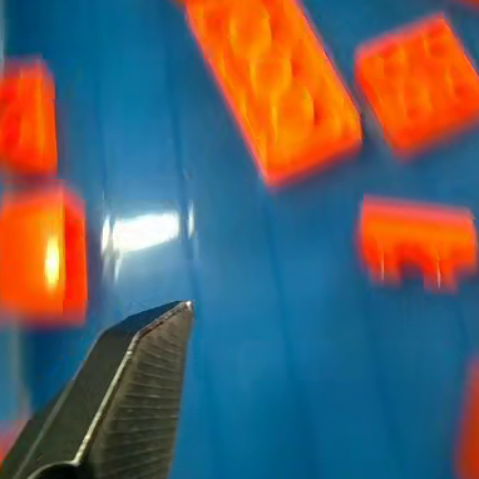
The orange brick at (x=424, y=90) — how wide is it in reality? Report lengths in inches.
1.4 inches
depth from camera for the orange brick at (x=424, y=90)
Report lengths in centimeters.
15.6 centimeters
